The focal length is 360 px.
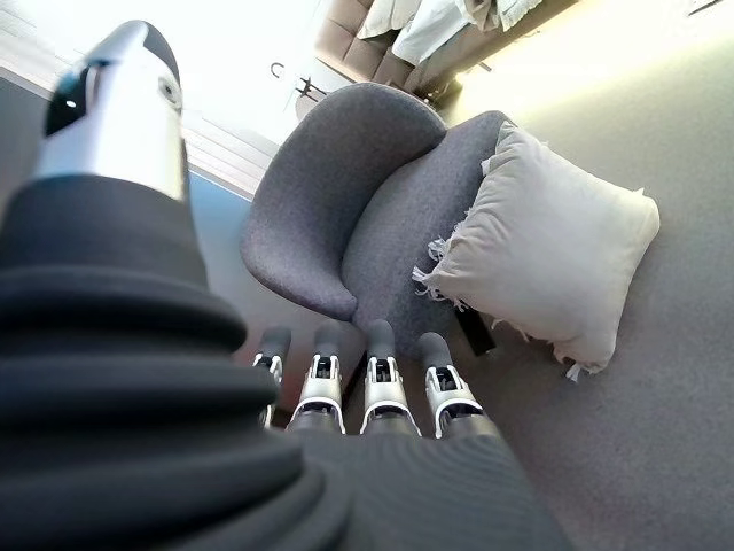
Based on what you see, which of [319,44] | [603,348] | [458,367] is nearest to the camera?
[603,348]

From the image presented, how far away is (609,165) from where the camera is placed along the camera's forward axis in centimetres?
93.7

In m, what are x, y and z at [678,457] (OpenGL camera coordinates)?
(0.531, -0.322, -0.572)

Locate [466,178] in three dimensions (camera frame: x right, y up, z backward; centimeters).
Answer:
(28.7, 16.9, -82.3)

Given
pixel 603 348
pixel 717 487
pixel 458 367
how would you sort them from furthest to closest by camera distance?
1. pixel 458 367
2. pixel 603 348
3. pixel 717 487

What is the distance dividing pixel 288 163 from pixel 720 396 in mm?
1220

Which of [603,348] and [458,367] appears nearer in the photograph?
[603,348]

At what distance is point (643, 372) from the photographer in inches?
26.25

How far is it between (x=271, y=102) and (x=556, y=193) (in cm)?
179.9

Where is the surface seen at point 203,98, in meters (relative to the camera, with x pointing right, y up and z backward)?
(-0.735, 0.830, -1.966)

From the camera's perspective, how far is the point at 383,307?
830 millimetres

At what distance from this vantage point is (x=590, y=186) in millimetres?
720

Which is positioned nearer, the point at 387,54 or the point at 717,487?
the point at 717,487

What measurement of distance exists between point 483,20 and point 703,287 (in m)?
1.224

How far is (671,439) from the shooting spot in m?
0.589

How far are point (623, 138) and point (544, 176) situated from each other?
1.369 ft

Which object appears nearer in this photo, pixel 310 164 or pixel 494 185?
pixel 494 185

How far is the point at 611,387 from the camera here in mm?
700

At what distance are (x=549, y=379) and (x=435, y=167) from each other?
0.562m

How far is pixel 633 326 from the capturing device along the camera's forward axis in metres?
0.715

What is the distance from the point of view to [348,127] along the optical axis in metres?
1.162

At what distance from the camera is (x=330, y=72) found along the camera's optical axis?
226.9 centimetres

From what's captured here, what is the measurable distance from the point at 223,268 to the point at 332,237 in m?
0.445
